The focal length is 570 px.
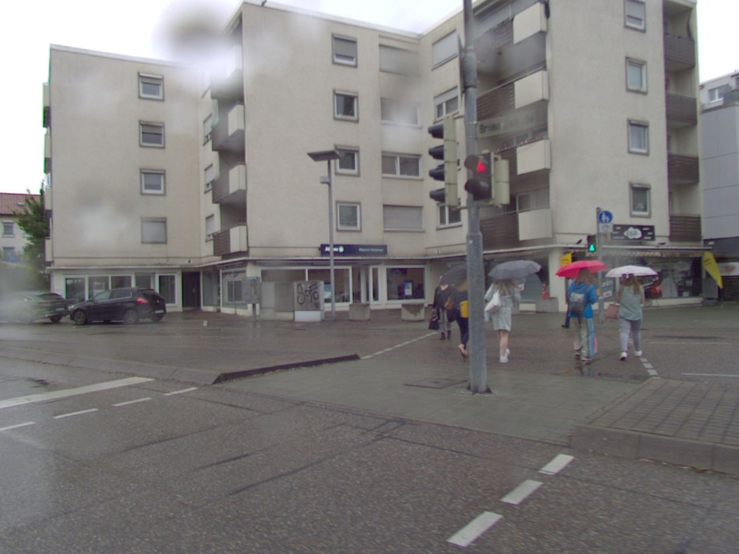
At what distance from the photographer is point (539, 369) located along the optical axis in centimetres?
959

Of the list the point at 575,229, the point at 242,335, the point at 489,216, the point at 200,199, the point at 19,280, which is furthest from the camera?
the point at 19,280

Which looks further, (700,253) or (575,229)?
(700,253)

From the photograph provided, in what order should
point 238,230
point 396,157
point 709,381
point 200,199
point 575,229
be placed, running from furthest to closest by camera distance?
point 200,199 → point 396,157 → point 238,230 → point 575,229 → point 709,381

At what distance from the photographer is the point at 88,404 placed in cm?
3067

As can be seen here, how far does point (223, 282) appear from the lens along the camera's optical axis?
29534mm

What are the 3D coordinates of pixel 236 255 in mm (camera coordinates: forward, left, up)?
(27609, 6523, 1035)

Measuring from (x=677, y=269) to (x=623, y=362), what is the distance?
71.2 feet

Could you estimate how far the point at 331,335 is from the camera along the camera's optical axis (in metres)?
16.8

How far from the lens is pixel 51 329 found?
920 inches

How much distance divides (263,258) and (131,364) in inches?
687

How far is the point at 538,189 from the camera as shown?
2633 cm

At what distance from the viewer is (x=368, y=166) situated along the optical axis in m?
29.6

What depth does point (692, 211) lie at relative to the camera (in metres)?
29.0

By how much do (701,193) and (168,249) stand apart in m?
28.2

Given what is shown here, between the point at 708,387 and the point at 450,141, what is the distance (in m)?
4.18

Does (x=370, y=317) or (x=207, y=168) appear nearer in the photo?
(x=370, y=317)

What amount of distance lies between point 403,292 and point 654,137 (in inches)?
598

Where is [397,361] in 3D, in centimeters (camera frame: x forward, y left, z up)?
(1052, -48, -150)

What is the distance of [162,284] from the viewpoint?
37171 mm

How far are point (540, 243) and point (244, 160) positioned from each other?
16174mm

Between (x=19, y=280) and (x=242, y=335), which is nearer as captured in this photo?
(x=242, y=335)

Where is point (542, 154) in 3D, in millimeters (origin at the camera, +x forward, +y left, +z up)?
(23740, -6935, 4827)
